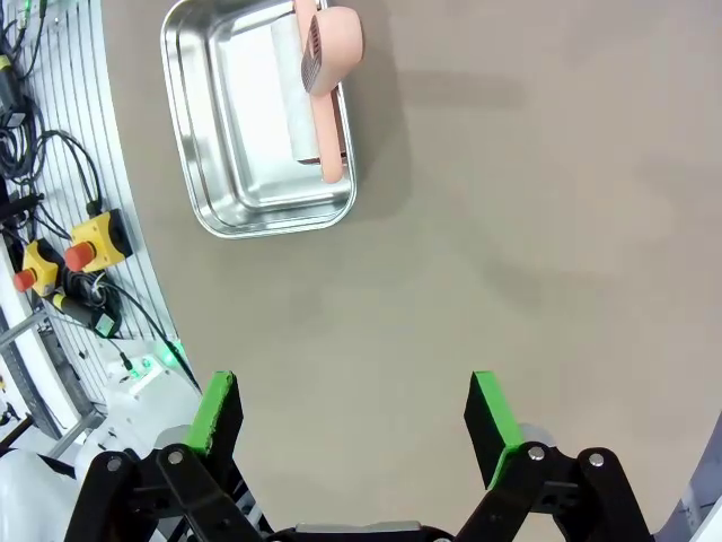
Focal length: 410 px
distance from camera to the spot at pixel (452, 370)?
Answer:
Maybe 35.5 centimetres.
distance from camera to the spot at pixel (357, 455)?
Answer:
Maybe 42.7 centimetres.
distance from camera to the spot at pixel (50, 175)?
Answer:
Maybe 56.1 centimetres.
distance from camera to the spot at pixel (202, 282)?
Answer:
Maybe 38.0 centimetres.
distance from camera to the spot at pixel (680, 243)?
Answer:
Maybe 26.1 centimetres.
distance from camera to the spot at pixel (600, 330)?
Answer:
Maybe 30.8 centimetres.
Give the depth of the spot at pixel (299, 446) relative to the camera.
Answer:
44.2 centimetres.
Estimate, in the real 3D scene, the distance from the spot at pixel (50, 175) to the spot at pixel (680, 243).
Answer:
Looks like 88.7 centimetres.
